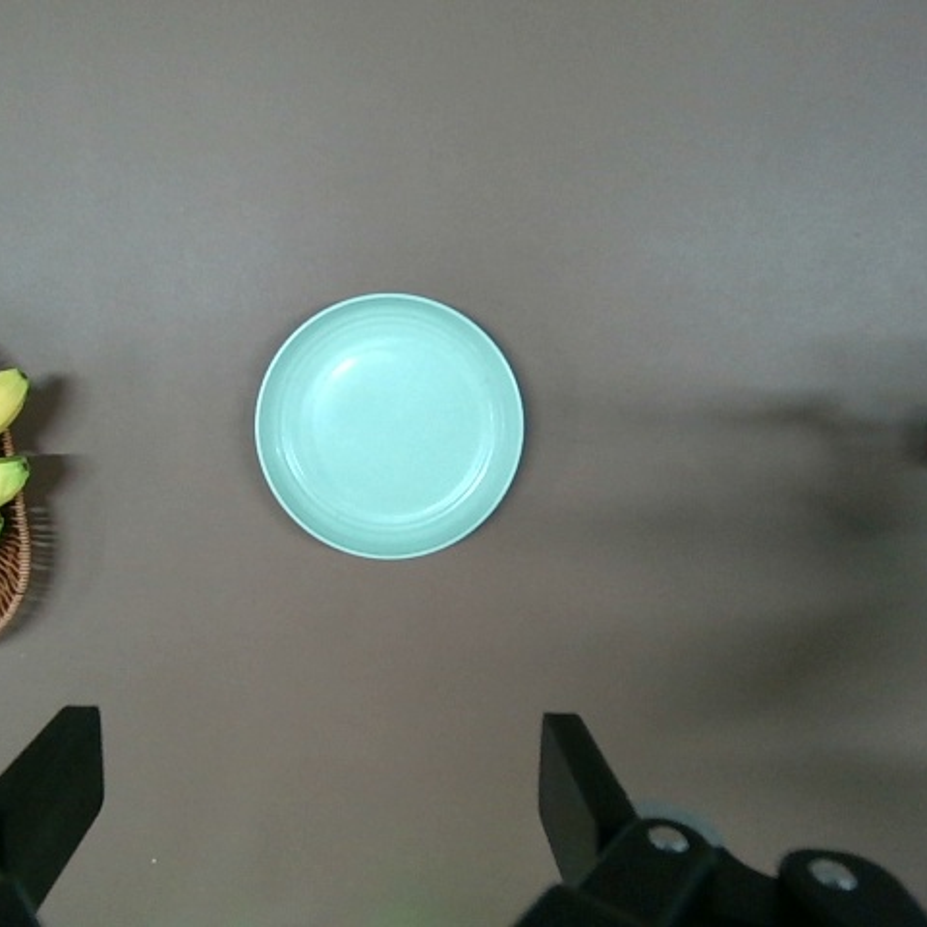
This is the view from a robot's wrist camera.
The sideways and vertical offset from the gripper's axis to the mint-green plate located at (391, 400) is 2.6 cm right and 8.0 cm up.
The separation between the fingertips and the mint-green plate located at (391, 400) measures 42.5 cm.
